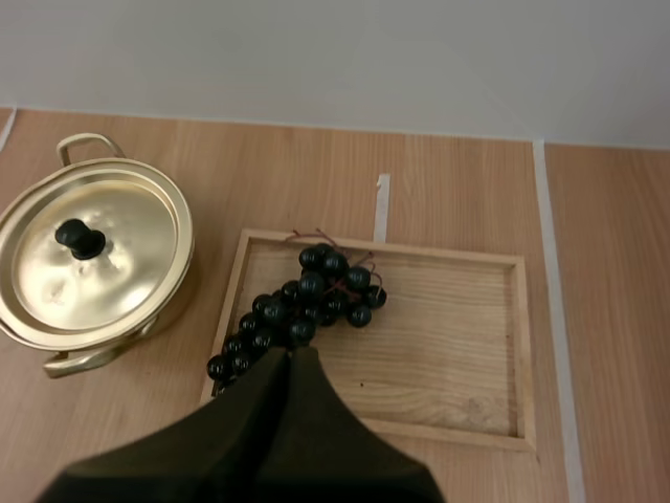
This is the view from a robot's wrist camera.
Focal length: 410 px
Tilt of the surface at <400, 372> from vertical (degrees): 90
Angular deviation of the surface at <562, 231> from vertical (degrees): 90
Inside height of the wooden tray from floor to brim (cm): 1.6
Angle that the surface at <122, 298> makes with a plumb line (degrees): 84
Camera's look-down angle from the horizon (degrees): 65
